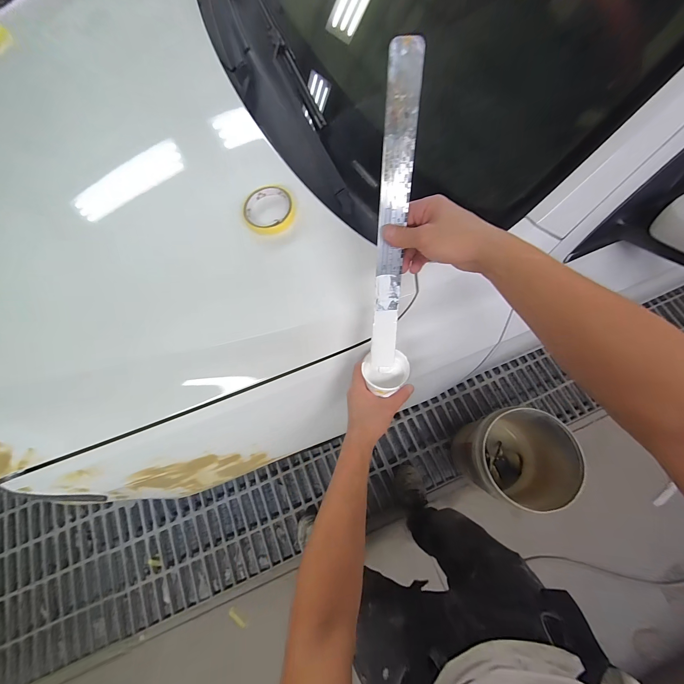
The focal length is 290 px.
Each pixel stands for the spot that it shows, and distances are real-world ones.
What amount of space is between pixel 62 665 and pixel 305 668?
57.03 inches

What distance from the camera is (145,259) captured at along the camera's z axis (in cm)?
197.5

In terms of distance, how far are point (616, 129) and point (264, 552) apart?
1.493 metres

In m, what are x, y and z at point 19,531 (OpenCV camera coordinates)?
(-1.284, 0.753, 1.165)

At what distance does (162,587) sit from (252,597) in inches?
13.51

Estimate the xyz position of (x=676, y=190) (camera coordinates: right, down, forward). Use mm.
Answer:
(512, -232, 448)

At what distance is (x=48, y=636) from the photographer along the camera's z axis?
3.444ft

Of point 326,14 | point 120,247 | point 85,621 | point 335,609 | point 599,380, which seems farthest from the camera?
point 120,247

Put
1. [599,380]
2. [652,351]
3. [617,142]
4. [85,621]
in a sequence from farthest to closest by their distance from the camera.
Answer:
[85,621], [617,142], [599,380], [652,351]

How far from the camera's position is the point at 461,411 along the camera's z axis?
1.324 meters

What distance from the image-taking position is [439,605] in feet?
1.713

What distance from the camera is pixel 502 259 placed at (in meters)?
0.281

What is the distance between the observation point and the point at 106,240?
5.433ft

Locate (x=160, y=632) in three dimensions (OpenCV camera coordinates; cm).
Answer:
(-64.9, 103.7, 104.5)

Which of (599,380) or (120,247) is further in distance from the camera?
(120,247)

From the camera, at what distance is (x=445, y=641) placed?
1.484 ft

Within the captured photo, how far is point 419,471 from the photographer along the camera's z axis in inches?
48.76

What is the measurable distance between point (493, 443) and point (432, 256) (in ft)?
3.699

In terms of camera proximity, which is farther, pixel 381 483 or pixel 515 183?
pixel 381 483

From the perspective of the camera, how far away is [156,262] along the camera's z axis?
2110 millimetres

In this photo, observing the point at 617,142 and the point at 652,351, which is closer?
the point at 652,351

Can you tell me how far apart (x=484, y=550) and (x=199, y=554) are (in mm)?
1075

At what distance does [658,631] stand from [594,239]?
139.9cm
